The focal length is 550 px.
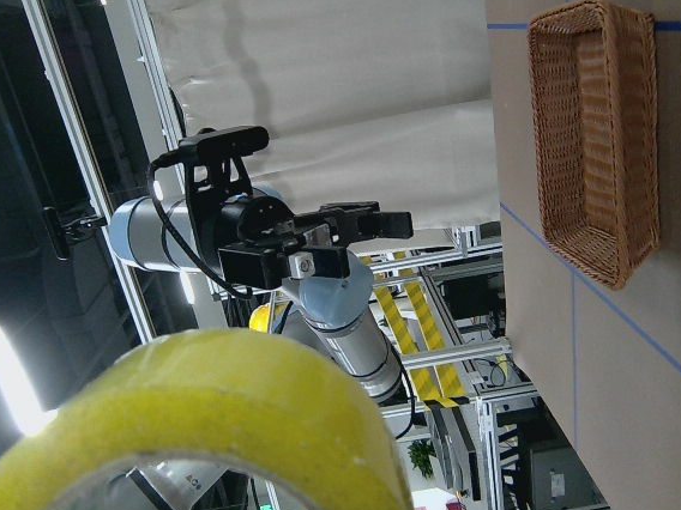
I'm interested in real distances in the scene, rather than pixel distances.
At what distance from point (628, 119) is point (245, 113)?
1.370 meters

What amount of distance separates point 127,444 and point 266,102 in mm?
1761

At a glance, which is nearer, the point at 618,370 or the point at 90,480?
the point at 90,480

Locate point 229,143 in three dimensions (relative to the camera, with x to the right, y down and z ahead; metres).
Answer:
(-0.092, -0.093, 0.458)

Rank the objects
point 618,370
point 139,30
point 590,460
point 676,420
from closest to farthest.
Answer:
point 676,420, point 618,370, point 590,460, point 139,30

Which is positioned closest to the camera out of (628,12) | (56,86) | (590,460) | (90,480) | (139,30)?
(90,480)

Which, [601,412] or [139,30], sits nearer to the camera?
[601,412]

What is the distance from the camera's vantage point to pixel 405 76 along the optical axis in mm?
1741

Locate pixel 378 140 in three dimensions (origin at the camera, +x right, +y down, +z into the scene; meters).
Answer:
(0.124, -0.376, 1.808)

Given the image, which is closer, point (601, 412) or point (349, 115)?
point (601, 412)

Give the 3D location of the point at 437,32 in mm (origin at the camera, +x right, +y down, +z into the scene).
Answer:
(297, -684, 1693)

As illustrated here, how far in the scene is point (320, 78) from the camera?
1.747 metres

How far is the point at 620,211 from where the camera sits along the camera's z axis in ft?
2.083

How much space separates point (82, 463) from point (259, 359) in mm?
41

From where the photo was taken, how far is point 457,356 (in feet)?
4.744

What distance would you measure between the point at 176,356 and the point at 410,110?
1.742 meters

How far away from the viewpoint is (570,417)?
109.5 centimetres

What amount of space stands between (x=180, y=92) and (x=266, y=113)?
281 mm

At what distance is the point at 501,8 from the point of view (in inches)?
42.23

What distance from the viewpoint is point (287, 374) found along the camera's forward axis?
12.6 cm

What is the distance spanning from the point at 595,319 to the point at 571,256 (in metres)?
0.170

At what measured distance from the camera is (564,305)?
102.7cm

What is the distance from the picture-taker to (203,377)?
117mm
